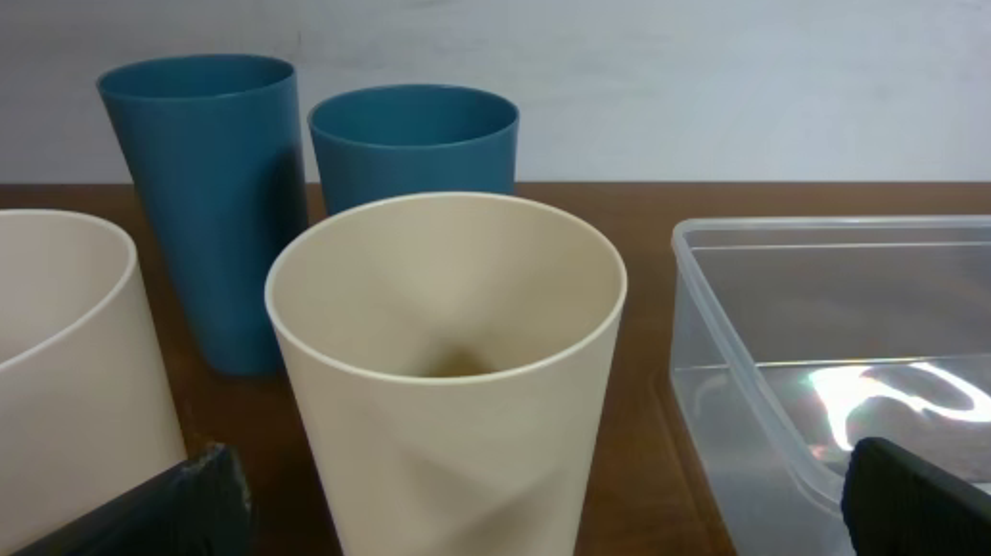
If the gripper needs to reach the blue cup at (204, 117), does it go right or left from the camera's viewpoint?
Left.
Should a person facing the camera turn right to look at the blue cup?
Yes.
